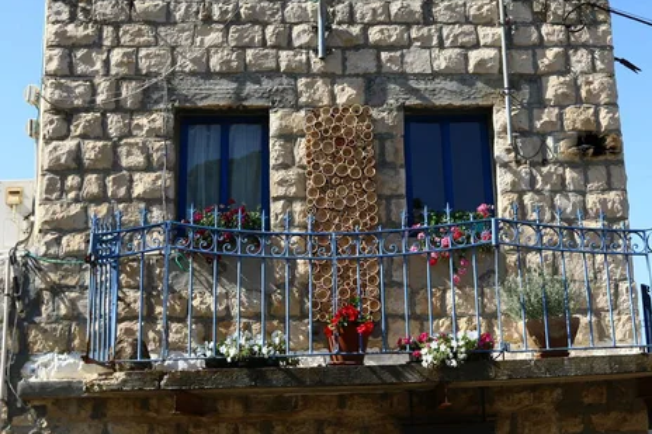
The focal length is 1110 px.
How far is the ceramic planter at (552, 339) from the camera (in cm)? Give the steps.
Edges: (525, 325), (579, 325)
Physical size ≈ 39.1 cm
Size in pixels = 579 - 525 = 54 px
Distance = focal length · physical size / size in pixels = 1110 · 39.1 / 54 = 803.7 cm
